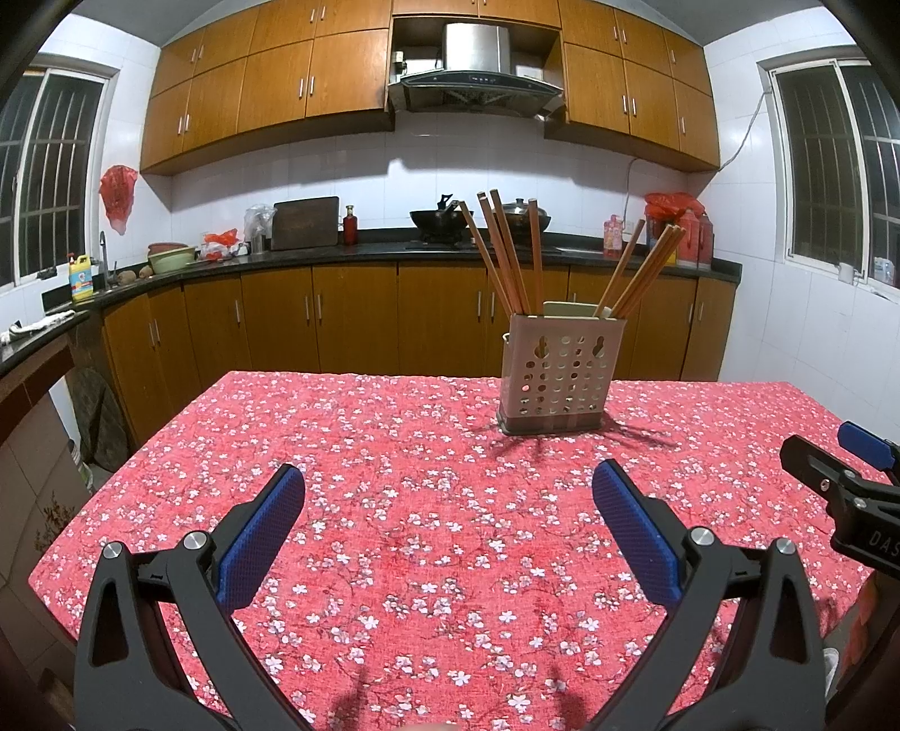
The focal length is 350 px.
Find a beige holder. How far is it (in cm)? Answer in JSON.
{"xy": [561, 356], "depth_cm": 36.3}
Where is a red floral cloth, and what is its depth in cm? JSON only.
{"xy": [448, 574], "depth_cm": 21.9}
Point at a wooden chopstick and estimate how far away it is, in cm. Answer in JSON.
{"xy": [504, 298], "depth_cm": 34.5}
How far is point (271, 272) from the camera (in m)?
1.385
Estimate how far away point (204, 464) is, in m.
0.303
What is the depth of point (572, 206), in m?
1.885
